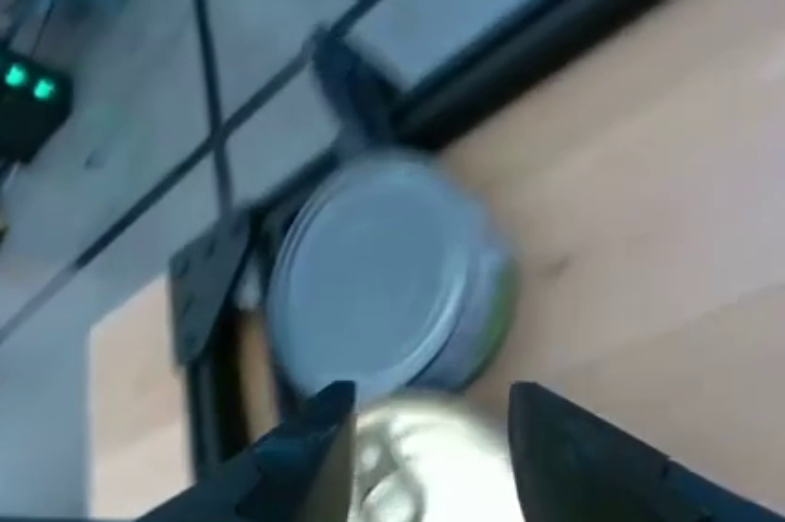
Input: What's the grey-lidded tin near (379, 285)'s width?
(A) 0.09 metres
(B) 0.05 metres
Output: A
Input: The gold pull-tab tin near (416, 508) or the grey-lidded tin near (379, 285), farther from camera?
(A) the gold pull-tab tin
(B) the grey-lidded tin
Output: B
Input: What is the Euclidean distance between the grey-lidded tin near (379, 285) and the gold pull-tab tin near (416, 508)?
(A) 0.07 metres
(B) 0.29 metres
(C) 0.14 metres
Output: A
